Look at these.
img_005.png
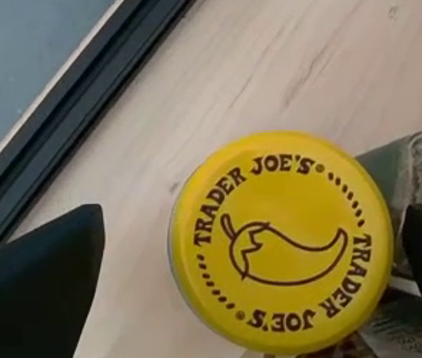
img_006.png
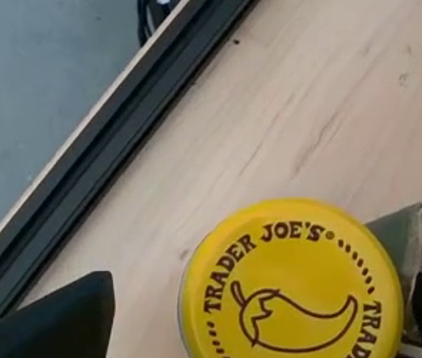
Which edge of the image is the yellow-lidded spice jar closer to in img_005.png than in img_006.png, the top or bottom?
Top.
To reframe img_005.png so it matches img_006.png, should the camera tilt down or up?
Up.
